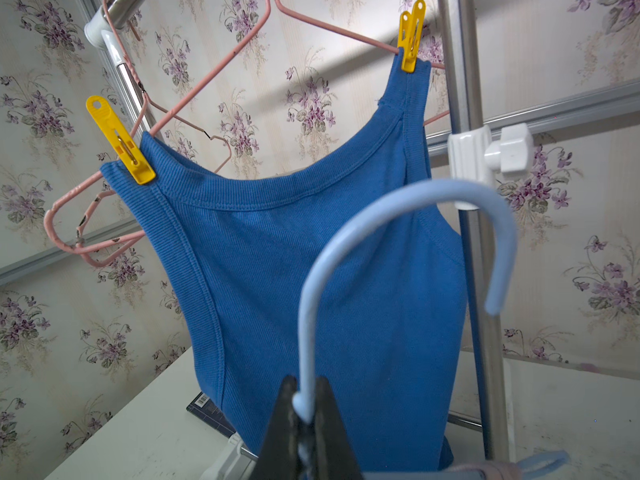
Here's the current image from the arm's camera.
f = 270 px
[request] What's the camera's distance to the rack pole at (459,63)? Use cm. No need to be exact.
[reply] 18cm
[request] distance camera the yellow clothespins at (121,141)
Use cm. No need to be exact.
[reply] 17cm
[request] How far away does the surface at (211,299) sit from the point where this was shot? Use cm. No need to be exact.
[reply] 21cm
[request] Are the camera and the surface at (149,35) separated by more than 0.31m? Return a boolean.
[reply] true
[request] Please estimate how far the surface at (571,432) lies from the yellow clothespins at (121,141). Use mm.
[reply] 606mm
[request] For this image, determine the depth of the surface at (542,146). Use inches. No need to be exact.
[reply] 17in
